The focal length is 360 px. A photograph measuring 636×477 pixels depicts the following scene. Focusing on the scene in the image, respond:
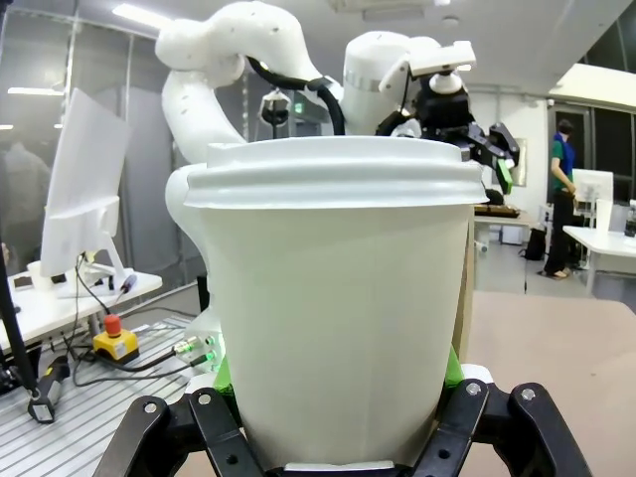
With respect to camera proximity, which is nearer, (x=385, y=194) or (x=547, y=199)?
(x=385, y=194)

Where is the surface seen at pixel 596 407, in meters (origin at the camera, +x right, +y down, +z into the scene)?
(0.305, 0.176, 0.281)

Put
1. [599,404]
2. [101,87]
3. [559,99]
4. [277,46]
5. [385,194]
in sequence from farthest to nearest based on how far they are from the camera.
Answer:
[559,99], [101,87], [277,46], [599,404], [385,194]

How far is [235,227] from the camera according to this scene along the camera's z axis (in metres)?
0.073

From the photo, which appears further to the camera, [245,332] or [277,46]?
[277,46]

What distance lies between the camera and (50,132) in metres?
2.150

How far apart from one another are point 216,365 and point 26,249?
2.461 m

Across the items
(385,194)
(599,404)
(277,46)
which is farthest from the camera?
(277,46)

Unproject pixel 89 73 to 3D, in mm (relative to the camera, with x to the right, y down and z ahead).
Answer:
(-1915, -1459, 2358)

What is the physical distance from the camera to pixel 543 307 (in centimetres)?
57.3

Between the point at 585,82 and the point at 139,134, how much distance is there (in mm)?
6491

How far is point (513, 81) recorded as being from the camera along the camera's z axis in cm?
457.3

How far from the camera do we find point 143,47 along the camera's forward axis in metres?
2.841

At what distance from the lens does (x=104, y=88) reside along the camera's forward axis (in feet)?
8.417

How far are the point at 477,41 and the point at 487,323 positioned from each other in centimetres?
400.9

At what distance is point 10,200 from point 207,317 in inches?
93.56

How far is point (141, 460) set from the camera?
0.240 feet

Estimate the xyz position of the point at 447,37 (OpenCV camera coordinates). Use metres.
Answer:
(1.432, -2.311, 3.349)

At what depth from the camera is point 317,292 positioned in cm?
7.1

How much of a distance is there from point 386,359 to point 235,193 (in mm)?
48

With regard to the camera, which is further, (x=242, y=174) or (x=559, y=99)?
(x=559, y=99)

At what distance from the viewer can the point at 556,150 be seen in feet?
10.896

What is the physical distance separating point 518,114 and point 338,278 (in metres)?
6.493
